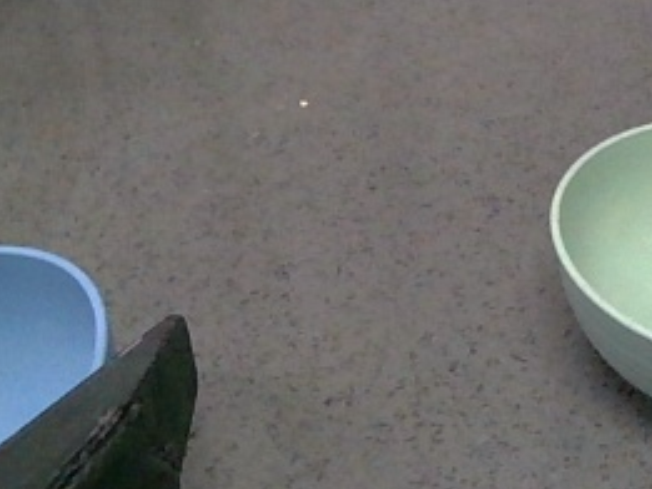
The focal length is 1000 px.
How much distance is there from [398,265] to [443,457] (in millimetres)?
101

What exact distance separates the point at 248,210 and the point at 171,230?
3.4 centimetres

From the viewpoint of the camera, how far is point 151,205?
0.468m

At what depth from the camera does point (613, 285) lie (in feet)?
1.190

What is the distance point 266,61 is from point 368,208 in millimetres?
159

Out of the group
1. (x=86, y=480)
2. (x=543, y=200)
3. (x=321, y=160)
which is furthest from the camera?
(x=321, y=160)

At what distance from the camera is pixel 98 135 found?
522 millimetres

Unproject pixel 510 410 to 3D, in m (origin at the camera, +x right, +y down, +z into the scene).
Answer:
(0.064, 0.057, 0.344)

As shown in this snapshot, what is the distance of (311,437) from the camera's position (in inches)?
13.66

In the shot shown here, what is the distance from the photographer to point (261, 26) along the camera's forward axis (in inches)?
23.82

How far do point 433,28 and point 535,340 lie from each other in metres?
0.269

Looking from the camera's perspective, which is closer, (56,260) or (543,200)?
(56,260)

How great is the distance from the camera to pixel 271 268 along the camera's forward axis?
422 mm

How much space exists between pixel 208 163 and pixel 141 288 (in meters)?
0.090

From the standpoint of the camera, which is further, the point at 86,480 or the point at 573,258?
the point at 573,258

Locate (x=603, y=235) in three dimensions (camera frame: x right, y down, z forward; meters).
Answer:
(0.103, -0.003, 0.364)

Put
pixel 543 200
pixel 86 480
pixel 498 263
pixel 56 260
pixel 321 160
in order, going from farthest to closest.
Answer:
pixel 321 160 → pixel 543 200 → pixel 498 263 → pixel 56 260 → pixel 86 480

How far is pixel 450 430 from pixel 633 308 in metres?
0.083

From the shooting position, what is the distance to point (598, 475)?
0.319m

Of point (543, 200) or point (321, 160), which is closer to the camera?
point (543, 200)

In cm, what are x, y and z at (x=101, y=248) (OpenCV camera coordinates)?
(-9.3, 0.0, 44.7)

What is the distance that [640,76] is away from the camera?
519 mm

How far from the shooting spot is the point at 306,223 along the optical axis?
0.445m
